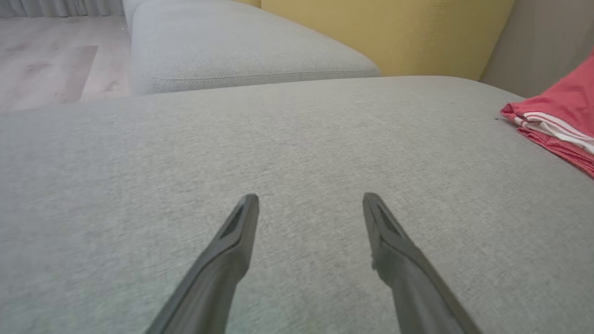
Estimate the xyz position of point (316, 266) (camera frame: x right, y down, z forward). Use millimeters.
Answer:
(9, 49, 127)

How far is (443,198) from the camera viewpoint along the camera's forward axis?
0.579 feet

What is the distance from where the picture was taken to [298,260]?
0.13 m

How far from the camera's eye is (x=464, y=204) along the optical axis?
17.5 cm

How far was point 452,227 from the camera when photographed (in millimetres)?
157

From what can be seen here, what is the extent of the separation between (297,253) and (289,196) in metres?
0.04

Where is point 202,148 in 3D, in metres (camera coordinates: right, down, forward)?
(-0.070, -0.014, 0.199)

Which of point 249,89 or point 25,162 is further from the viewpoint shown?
point 249,89

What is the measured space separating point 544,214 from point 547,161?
102 millimetres

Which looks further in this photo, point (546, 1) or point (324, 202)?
point (546, 1)

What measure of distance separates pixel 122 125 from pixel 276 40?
492 mm

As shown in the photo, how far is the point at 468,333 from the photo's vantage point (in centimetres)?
5.1

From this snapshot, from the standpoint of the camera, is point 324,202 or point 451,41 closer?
point 324,202

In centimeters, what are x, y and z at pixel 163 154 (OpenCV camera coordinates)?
(-9.3, -0.9, 19.0)

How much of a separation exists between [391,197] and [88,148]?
0.21 m

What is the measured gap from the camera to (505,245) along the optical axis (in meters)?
0.15

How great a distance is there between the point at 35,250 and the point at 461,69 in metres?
0.87

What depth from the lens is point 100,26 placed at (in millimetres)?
2253

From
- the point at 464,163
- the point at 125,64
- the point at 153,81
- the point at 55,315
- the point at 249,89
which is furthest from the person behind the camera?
the point at 125,64

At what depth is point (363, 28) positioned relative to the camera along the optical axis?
2.553 ft

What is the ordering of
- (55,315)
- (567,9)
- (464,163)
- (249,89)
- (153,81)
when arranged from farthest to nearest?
(567,9) > (153,81) > (249,89) > (464,163) > (55,315)

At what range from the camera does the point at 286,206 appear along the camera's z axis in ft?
0.51

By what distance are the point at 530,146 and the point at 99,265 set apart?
0.37 meters
